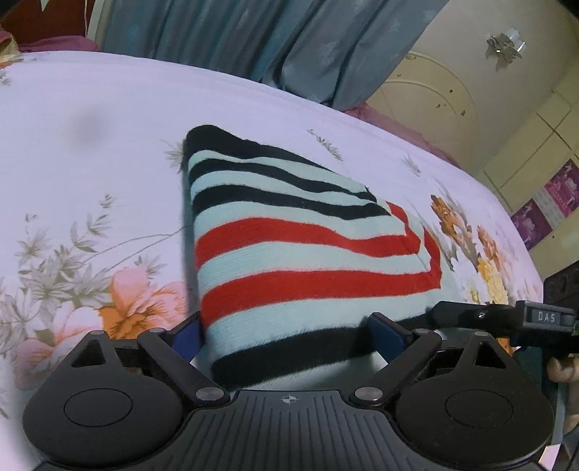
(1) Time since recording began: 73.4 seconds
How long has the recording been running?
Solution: The recording has been running for 73.4 seconds.
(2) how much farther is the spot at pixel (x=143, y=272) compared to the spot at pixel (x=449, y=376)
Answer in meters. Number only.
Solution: 0.084
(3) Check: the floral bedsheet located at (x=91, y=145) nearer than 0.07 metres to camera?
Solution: No
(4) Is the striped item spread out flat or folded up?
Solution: The striped item is folded up into a compact bundle.
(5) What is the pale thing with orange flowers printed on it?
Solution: It looks like a bedsheet.
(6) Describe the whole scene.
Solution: A black gripper is at a bundle of fabric with red, black and pale stripes, which rests on a pale surface with a flower print. Grey-blue fabric hangs in the background, and cream-coloured panels can be seen on the right.
